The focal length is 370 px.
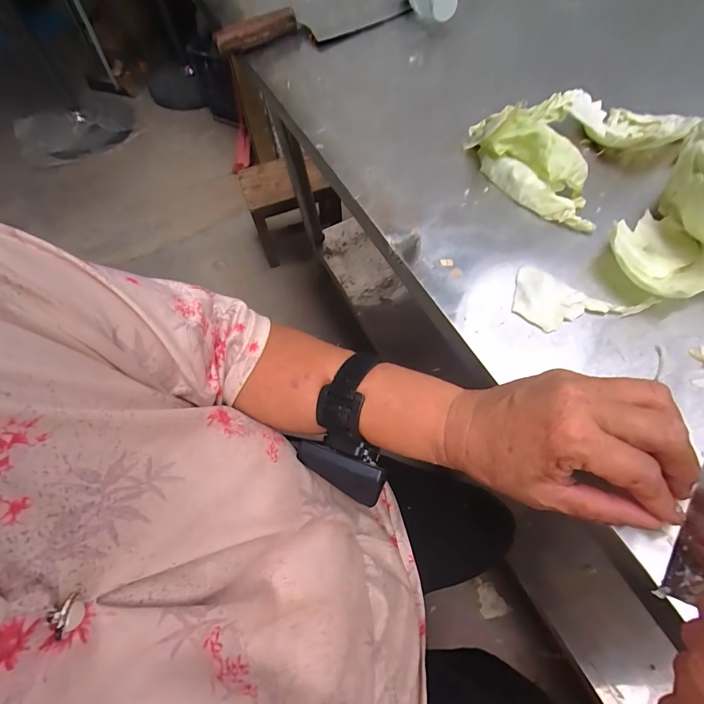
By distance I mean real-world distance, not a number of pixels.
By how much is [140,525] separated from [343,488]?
0.144 metres

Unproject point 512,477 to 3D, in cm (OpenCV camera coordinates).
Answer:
(9.5, 7.4, 22.0)

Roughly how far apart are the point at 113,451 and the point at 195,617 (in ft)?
0.299

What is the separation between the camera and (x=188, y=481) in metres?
0.218

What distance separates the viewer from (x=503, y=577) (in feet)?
2.863

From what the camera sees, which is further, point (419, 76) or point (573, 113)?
point (419, 76)

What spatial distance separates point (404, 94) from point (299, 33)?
242 millimetres

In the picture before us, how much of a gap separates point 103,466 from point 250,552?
0.324 ft

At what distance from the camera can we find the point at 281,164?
1.167m

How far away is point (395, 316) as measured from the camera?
3.411 ft

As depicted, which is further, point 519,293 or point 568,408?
point 519,293

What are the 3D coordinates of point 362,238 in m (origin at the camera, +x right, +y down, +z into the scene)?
(0.034, -0.360, 1.189)

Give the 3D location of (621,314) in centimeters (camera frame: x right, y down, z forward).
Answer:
(21.2, -2.9, 29.3)

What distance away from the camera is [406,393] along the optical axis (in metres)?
0.263

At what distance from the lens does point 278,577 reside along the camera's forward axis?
0.250 m

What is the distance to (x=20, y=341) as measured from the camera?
16.9cm

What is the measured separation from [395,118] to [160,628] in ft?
1.659

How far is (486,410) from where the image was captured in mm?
240

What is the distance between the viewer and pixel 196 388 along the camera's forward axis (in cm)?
26.7

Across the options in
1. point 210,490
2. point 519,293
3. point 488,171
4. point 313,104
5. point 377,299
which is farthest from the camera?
point 377,299

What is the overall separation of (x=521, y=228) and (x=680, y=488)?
0.235 m

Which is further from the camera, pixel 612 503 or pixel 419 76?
pixel 419 76

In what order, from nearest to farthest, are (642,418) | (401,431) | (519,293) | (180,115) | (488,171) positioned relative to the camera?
(642,418) → (401,431) → (519,293) → (488,171) → (180,115)
